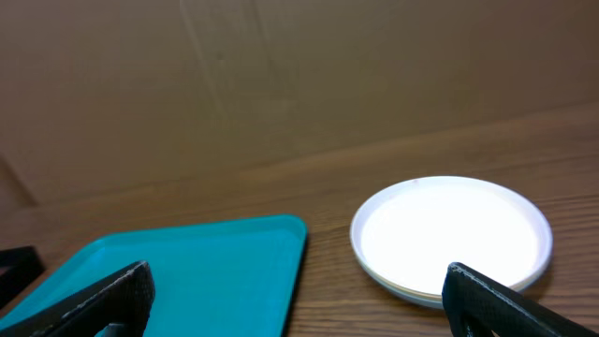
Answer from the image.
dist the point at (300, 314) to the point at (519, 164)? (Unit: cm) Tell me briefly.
I get 35.6 cm.
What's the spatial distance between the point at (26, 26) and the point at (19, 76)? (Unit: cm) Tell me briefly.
Best guess: 12.8 cm.
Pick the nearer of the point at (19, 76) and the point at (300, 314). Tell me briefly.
The point at (300, 314) is nearer.
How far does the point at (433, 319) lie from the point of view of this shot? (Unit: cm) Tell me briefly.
About 25.8 cm.
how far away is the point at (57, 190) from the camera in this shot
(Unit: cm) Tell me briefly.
The point at (57, 190) sits about 84.9 cm away.
